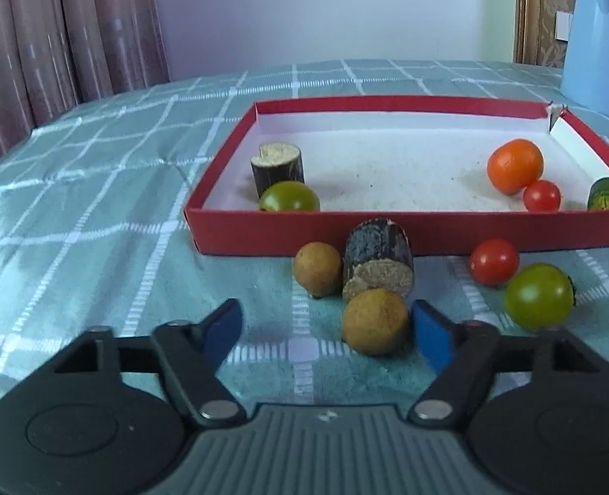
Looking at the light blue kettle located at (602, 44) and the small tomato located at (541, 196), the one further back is the light blue kettle.
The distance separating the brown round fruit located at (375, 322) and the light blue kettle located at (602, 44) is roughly 547 mm.
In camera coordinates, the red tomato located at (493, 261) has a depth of 166 mm.
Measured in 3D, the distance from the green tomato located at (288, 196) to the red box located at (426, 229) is 78 mm.
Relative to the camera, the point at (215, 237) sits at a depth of 205 mm.
